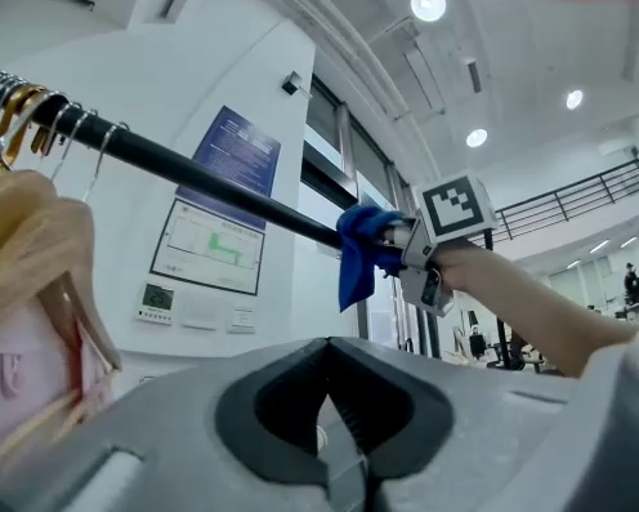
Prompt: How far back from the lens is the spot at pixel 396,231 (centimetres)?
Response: 22.8 centimetres

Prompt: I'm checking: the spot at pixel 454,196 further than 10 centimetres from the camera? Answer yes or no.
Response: yes

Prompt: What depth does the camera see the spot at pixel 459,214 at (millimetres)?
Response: 164 millimetres

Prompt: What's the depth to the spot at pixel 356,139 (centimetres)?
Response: 276.9 centimetres

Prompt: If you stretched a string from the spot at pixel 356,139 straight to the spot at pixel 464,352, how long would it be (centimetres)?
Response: 428.2 centimetres

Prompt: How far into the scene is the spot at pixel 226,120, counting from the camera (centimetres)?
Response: 60.1 centimetres

